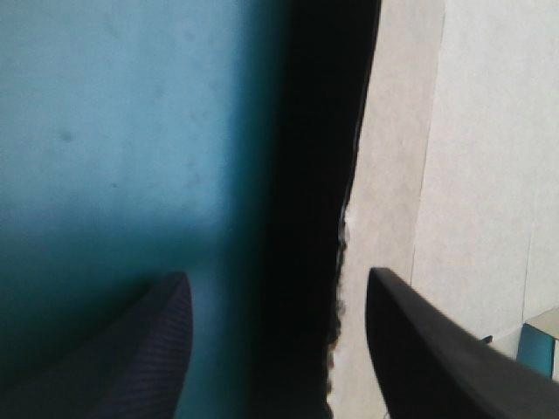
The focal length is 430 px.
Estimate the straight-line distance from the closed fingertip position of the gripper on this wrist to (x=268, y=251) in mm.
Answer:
29

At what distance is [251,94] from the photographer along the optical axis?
0.13 m

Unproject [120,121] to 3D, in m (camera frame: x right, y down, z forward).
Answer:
(-0.039, -0.016, 0.108)

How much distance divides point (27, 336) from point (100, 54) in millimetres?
67

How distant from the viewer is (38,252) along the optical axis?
0.10 meters

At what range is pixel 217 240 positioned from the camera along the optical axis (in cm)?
13.1

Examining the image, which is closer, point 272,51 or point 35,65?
point 35,65

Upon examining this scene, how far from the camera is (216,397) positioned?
0.455ft

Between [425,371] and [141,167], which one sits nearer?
[425,371]

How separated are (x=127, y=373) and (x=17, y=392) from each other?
0.02 meters

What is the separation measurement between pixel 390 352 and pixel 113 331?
0.198ft

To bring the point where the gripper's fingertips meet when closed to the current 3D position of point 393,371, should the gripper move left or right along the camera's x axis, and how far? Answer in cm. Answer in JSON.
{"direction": "right", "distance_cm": 2.5}

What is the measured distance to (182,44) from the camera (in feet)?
0.38

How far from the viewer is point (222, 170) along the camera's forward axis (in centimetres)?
13.0

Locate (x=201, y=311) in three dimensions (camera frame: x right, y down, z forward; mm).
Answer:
(-22, 37, 130)

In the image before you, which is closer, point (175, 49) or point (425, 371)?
point (425, 371)

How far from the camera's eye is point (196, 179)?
12.5cm

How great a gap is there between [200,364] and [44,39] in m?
0.10

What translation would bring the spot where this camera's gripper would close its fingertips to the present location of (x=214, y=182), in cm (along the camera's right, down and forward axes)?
(-2.0, -3.3, 0.9)

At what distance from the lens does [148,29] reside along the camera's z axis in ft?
0.36

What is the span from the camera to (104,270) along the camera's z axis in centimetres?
11.0

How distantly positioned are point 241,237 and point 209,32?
0.204 ft

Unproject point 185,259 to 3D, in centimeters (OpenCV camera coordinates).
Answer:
(-2.6, 2.1, 12.5)

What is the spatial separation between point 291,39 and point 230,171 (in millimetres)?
48
